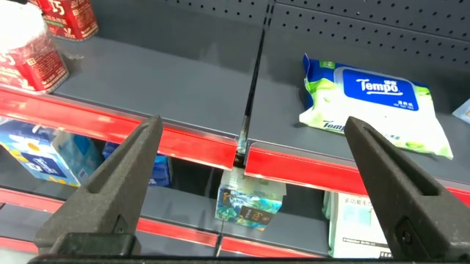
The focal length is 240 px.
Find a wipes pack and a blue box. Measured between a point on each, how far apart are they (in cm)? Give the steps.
Wipes pack: pixel (369, 95), depth ≈ 31.3 cm
Blue box: pixel (160, 178), depth ≈ 69.6 cm
Difference across the image ≈ 43.3 cm
Depth difference = 69.6 − 31.3 = 38.3 cm
Total distance = √(difference across the image² + depth difference²) = √(43.3² + 38.3²) = 57.8 cm
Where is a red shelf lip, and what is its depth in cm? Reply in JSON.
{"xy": [273, 165], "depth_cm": 30.3}
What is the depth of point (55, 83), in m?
0.311
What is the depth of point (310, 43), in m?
0.481
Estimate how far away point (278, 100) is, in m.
0.359
